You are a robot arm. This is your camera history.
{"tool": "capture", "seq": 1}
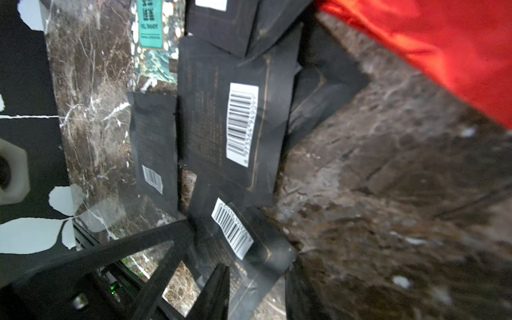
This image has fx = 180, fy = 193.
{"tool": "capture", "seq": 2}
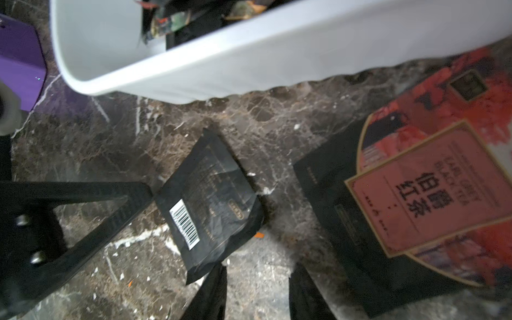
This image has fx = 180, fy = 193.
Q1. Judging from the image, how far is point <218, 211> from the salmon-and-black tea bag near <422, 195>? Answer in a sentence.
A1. Taking depth into account, point <218, 211> and the salmon-and-black tea bag near <422, 195> are 116 mm apart.

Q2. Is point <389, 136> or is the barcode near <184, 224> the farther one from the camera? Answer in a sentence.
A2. Out of point <389, 136> and the barcode near <184, 224>, the one further from the camera is the barcode near <184, 224>.

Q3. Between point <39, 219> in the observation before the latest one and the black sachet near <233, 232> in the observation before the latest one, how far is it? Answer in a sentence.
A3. Between the black sachet near <233, 232> in the observation before the latest one and point <39, 219> in the observation before the latest one, the distance is 518 mm.

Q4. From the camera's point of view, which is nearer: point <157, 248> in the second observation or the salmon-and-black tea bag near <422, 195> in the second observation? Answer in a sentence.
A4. Looking at point <157, 248> in the second observation and the salmon-and-black tea bag near <422, 195> in the second observation, the camera sits closer to the salmon-and-black tea bag near <422, 195> in the second observation.

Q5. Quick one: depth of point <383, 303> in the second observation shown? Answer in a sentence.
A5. By my estimate, point <383, 303> in the second observation shown is 87 mm from the camera.

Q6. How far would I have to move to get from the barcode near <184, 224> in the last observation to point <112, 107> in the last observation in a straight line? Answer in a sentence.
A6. A straight line from the barcode near <184, 224> in the last observation to point <112, 107> in the last observation would be 152 mm long.

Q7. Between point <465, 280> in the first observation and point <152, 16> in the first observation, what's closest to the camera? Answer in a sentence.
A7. Weighing point <465, 280> in the first observation against point <152, 16> in the first observation for camera distance, the nearer is point <465, 280> in the first observation.

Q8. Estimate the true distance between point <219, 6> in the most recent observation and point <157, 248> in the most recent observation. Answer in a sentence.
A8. Point <219, 6> in the most recent observation and point <157, 248> in the most recent observation sit about 179 mm from each other.

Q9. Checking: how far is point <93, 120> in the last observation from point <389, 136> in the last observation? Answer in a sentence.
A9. A straight line from point <93, 120> in the last observation to point <389, 136> in the last observation would be 290 mm long.

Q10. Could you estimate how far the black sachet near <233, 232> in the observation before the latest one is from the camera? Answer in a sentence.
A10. The black sachet near <233, 232> in the observation before the latest one has a depth from the camera of 115 mm.

